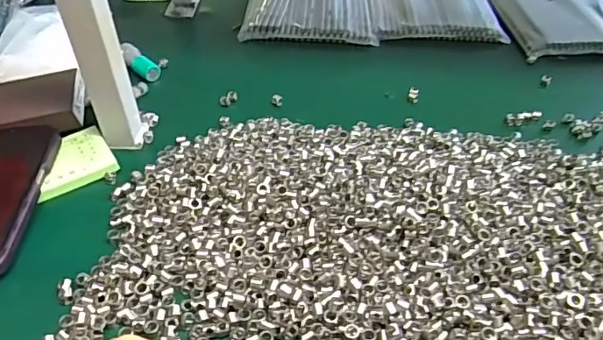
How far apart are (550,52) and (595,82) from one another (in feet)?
0.235

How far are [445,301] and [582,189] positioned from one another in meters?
0.189

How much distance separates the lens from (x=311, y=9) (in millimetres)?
728

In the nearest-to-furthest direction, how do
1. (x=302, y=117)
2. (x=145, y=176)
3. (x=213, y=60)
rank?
(x=145, y=176) < (x=302, y=117) < (x=213, y=60)

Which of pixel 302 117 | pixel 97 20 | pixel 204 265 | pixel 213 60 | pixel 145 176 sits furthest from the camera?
pixel 213 60

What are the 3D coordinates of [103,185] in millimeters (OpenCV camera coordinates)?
(-183, 15, 477)

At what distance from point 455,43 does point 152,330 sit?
555 millimetres

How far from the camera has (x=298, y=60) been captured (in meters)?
0.671

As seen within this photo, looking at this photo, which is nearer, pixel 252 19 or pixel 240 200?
pixel 240 200

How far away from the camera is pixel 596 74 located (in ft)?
2.163

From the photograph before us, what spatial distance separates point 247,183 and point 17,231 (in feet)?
0.614

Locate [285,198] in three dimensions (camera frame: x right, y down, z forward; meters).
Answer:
(-0.013, 0.025, 0.432)

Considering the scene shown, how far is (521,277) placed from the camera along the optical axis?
370 mm

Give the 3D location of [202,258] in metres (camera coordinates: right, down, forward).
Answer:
(-0.077, 0.069, 0.394)

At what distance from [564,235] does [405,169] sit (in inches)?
5.53

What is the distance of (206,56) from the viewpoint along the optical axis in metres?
0.665

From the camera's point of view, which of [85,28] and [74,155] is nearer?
[85,28]

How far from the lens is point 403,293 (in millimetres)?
367

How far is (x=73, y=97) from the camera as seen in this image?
0.525 meters

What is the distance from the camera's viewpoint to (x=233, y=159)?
467 mm

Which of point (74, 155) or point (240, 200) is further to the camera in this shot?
point (74, 155)

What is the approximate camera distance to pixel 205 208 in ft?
1.424

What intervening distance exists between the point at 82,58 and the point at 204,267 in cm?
21.6
